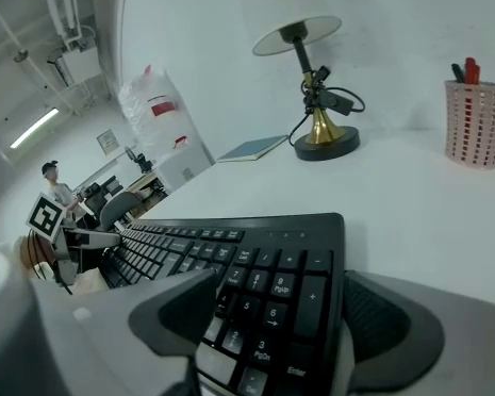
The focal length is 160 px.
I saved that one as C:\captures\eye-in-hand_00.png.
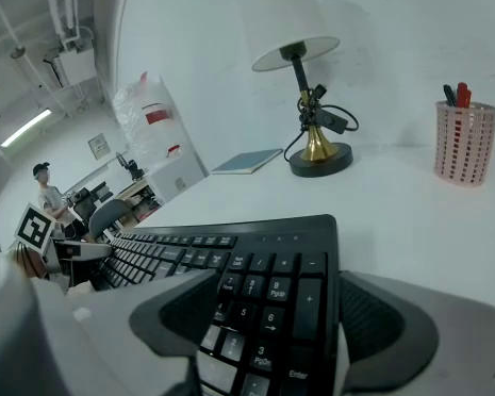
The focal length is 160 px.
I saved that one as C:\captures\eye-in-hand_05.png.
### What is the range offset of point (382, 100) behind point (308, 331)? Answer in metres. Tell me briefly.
0.140 m more distance.

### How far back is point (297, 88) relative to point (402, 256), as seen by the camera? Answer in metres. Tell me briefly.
0.237 m.

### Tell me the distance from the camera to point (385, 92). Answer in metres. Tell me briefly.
Around 0.203 m.

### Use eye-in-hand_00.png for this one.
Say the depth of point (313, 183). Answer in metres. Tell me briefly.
About 0.217 m from the camera.

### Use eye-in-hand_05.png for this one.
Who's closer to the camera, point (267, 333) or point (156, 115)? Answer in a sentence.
It looks like point (267, 333) is nearer.

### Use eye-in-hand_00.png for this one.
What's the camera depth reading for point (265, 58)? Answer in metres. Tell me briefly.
Roughly 0.345 m from the viewpoint.

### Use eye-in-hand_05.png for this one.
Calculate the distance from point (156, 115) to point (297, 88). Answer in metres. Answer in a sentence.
The distance is about 0.804 m.

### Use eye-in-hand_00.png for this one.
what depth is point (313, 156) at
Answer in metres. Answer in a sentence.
It's about 0.267 m away.

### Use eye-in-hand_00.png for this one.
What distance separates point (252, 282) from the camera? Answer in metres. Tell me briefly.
0.109 m.

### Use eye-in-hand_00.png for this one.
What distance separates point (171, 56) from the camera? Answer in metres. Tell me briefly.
Roughly 0.632 m.

